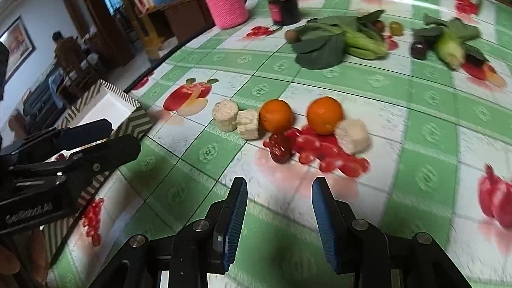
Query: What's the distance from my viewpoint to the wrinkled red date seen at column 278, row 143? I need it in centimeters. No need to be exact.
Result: Looks like 18 cm.
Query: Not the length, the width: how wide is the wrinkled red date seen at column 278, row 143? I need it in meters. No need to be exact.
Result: Just about 0.02 m.
